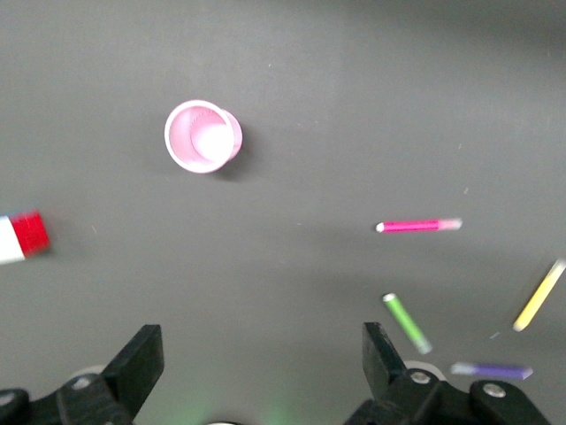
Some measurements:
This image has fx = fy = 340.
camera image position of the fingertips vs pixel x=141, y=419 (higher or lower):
higher
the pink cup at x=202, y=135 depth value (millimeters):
533
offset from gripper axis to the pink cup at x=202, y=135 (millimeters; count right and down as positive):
(-121, -154)
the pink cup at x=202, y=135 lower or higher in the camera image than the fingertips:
higher
